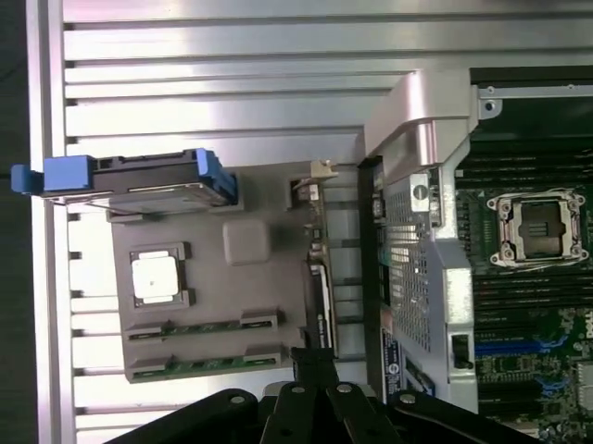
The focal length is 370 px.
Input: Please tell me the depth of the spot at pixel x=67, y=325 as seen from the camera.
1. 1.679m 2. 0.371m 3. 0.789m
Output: 2
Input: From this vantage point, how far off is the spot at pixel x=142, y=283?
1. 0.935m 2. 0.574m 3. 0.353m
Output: 3
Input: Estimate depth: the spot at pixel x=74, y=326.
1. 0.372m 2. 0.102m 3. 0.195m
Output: 1
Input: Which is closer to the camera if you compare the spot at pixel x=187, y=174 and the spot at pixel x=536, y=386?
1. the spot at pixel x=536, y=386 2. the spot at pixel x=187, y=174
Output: 2
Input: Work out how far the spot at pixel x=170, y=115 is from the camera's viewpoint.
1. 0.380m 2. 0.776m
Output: 1
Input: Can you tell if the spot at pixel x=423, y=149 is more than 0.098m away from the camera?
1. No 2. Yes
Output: 2
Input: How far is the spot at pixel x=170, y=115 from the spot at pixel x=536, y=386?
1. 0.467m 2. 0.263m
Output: 1
